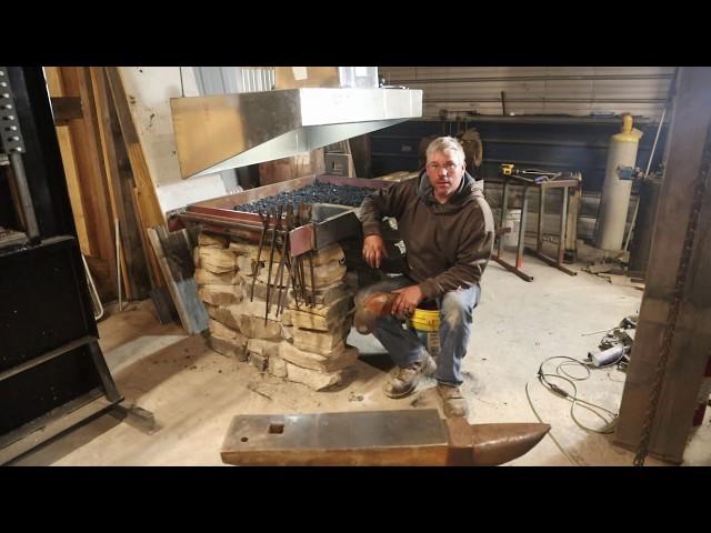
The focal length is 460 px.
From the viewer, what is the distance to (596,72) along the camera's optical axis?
498 centimetres

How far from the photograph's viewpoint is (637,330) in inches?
90.4

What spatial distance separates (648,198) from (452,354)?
10.5 ft

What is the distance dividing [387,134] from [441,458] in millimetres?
5255

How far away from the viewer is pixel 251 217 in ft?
9.60

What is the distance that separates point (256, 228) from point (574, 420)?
2.21 metres

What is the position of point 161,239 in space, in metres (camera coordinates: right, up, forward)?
(-1.50, 0.21, 3.59)

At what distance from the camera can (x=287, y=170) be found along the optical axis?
170 inches

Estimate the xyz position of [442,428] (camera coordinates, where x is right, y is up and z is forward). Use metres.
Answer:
(0.35, -0.64, 1.84)

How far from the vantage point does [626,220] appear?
509cm

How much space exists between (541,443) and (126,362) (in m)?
2.86

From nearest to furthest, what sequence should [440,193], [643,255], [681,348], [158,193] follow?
[681,348], [440,193], [158,193], [643,255]

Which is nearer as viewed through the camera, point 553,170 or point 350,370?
point 350,370

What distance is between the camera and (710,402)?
108 inches

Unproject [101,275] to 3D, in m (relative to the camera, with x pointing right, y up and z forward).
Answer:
(-2.36, -0.09, 4.31)

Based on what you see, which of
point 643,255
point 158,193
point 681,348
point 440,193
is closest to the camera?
point 681,348

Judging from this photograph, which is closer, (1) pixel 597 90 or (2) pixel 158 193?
(2) pixel 158 193

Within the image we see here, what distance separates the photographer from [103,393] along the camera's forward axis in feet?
9.43

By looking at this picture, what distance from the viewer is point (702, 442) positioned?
250 centimetres

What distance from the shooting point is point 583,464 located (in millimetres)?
2381

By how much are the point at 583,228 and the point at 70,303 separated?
518cm

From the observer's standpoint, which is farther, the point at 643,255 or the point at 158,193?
the point at 643,255

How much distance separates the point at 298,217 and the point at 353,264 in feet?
2.00
